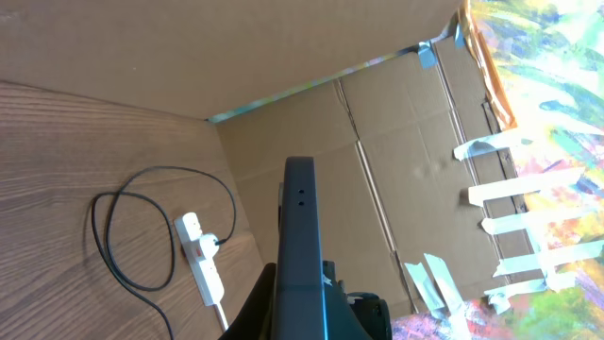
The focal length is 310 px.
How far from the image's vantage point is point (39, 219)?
1.280 feet

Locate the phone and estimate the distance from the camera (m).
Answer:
[301,235], 0.083 m

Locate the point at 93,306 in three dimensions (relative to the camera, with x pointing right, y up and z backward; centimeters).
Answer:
(-29.1, -19.0, -42.3)

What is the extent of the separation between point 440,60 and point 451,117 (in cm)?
17.5

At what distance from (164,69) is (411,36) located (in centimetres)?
63.2

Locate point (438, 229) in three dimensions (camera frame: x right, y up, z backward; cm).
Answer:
(42.4, -18.6, -95.7)

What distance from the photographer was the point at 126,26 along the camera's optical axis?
390mm

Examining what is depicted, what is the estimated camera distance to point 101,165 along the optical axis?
51.6 centimetres

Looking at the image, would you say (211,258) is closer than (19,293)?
No

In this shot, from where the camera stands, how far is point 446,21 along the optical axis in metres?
0.792

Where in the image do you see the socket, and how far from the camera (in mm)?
(204,260), 670 mm

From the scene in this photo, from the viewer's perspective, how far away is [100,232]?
47.1cm

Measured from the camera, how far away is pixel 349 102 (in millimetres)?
973

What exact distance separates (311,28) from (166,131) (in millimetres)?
425

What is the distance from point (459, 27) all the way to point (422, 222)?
0.600 metres

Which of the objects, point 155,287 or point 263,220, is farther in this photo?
point 263,220

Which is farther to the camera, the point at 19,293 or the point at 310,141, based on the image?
the point at 310,141

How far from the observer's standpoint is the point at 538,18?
886 millimetres

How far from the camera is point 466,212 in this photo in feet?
3.091
